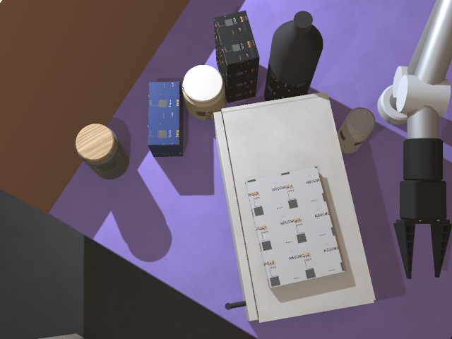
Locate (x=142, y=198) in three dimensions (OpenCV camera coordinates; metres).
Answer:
(-0.170, 0.058, 1.113)

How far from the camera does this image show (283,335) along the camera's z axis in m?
1.04

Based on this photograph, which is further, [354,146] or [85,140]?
[354,146]

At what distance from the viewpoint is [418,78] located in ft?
2.81

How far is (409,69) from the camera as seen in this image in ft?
3.29

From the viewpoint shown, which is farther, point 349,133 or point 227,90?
point 227,90

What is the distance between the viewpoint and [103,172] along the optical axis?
3.482ft

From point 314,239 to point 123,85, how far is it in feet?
2.91

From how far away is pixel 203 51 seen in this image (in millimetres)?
1193

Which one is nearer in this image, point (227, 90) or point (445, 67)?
point (445, 67)

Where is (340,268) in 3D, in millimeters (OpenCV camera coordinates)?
(181, 157, 870)

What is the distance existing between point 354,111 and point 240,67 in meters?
0.23

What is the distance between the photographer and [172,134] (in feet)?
3.48

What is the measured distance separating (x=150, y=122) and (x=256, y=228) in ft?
1.06

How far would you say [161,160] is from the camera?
1132 mm

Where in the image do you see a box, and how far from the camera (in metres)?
(236, 56), 0.987 metres

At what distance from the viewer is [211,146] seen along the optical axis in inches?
44.83

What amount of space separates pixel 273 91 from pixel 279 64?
0.12 metres
